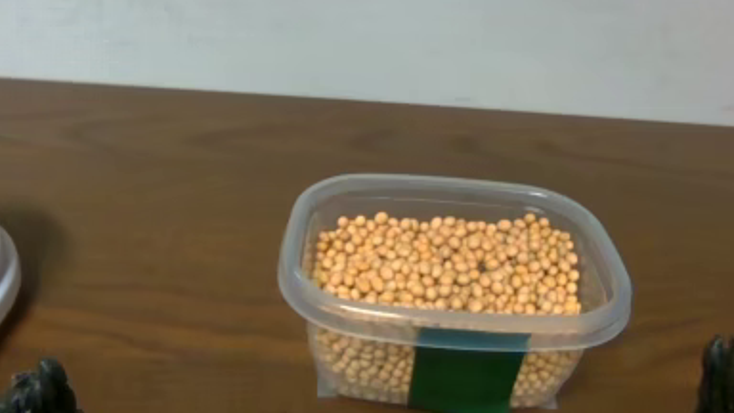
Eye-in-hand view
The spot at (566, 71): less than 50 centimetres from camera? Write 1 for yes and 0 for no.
0
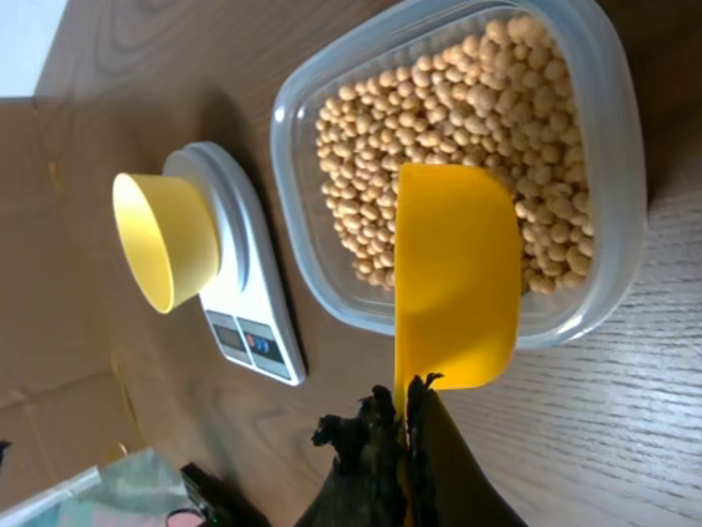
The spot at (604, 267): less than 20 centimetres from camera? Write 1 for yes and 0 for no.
1
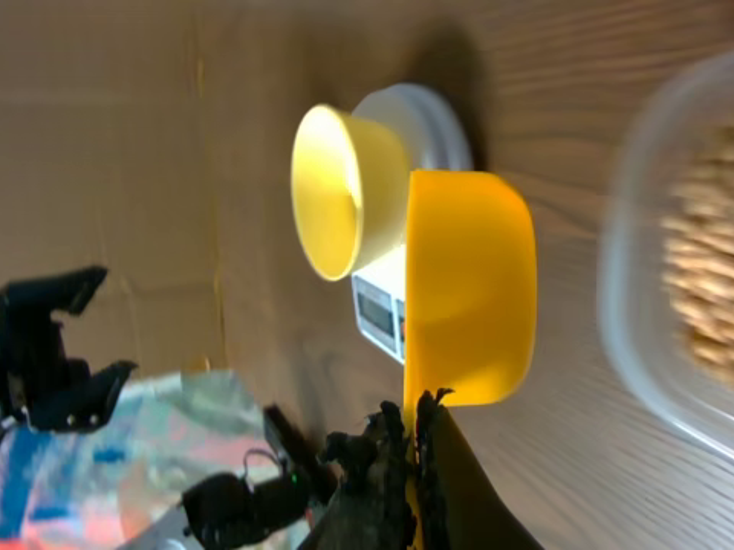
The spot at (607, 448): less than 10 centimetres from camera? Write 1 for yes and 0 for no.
0
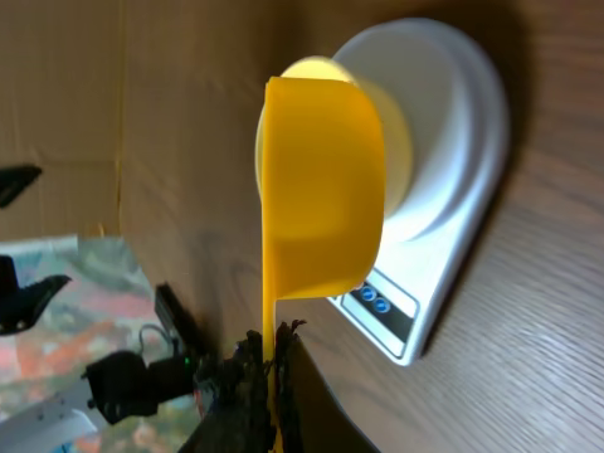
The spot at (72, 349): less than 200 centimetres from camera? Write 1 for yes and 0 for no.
1
